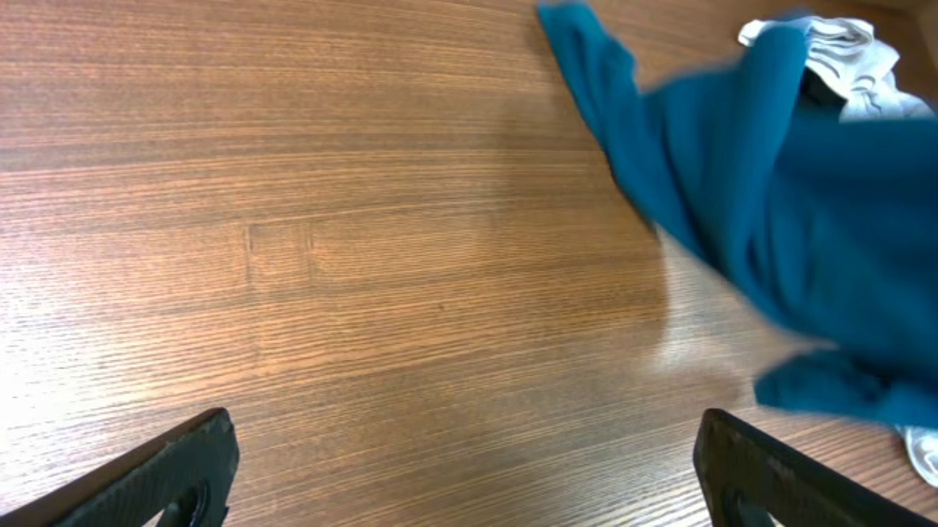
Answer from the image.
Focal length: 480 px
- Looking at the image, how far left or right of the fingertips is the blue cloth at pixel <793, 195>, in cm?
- right: 20.8 cm
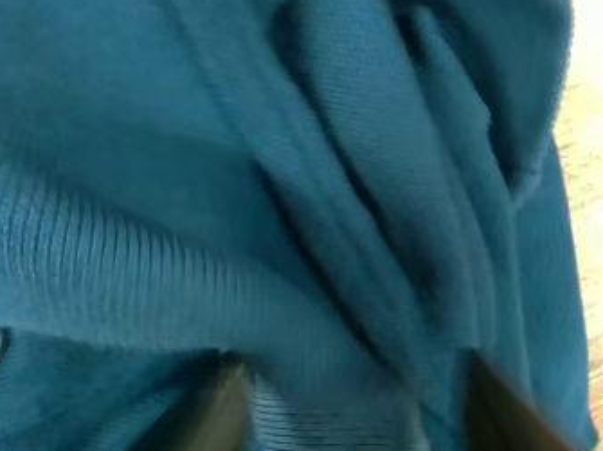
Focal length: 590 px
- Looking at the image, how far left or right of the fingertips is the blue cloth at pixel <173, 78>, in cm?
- left: 3.4 cm
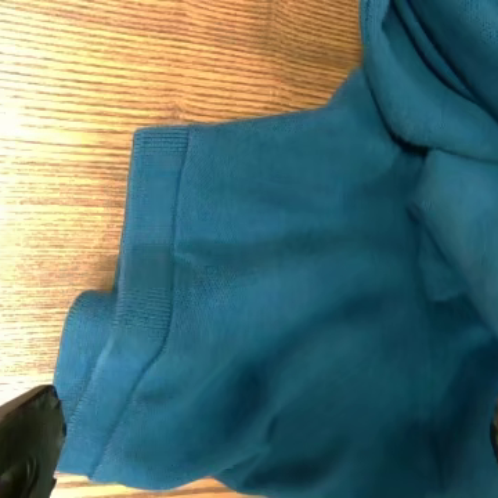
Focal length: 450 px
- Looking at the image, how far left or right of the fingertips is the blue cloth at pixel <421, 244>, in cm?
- right: 6.5 cm
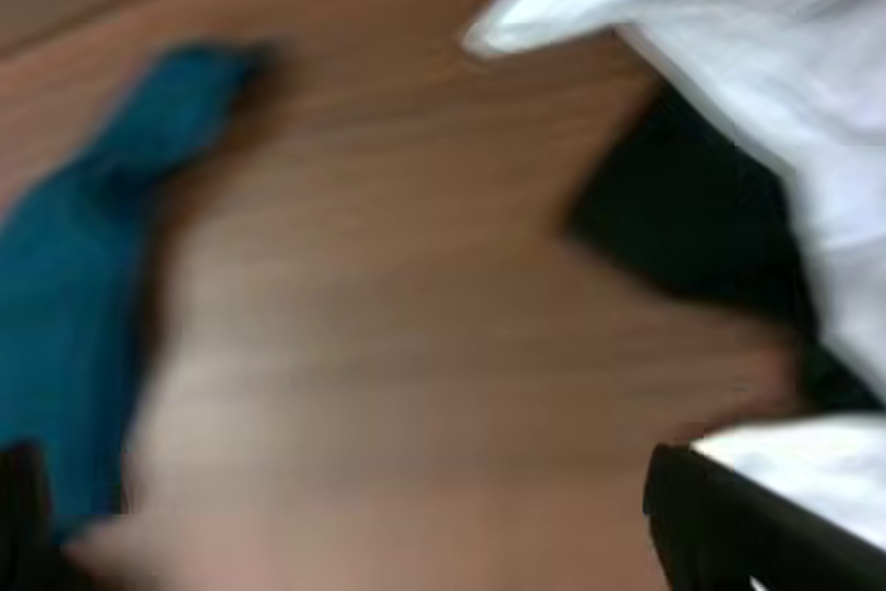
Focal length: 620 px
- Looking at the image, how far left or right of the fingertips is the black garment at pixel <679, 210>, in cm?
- right: 12.4 cm
